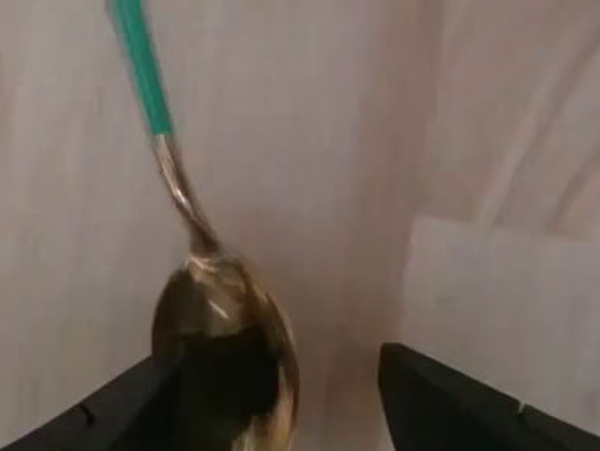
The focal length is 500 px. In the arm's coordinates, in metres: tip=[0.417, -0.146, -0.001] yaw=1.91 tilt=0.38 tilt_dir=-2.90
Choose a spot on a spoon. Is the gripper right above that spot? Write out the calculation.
Spoon: at (219, 334)
Spot straight below the gripper: (287, 365)
Error right in the image ≈ -0.015 m
Error up in the image ≈ 0.008 m
Image right, in the arm's axes = (cos(yaw), sin(yaw)) = (cos(1.91), sin(1.91)) = (-0.333, 0.943)
Image up, in the arm's axes = (-sin(yaw), cos(yaw)) = (-0.943, -0.333)
Move = error right × image right + error up × image up = -0.015 × (-0.333, 0.943) + 0.008 × (-0.943, -0.333) = (-0.003, -0.017) m
Target = tip + move = (0.417, -0.146) + (-0.003, -0.017) = (0.414, -0.163) m
Length of the move = √((-0.003)² + (-0.017)²) = 0.017 m
Lined up (within 0.02 m)? 0.017 < 0.02, so yes
